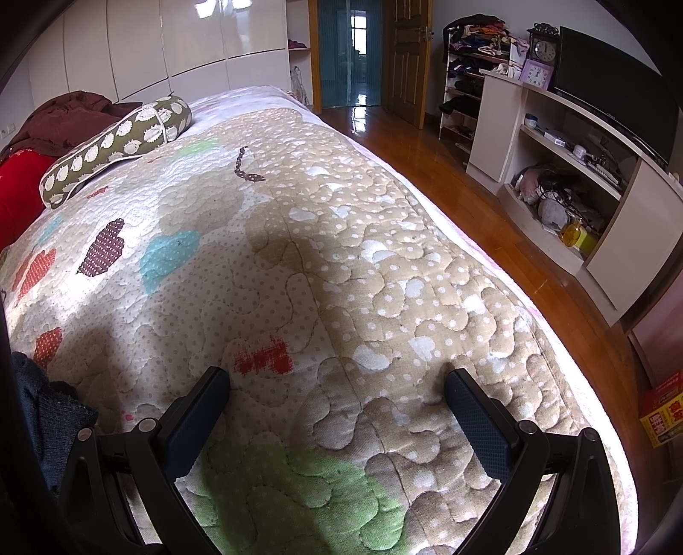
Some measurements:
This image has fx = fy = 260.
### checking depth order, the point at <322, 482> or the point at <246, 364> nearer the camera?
point at <322, 482>

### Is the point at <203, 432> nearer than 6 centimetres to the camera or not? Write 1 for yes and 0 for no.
0

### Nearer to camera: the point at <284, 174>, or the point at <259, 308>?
point at <259, 308>

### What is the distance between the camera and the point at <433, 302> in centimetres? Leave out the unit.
12.0

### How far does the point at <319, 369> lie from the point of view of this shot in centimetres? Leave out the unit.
10.2

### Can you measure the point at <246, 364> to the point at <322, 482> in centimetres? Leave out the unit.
5.7

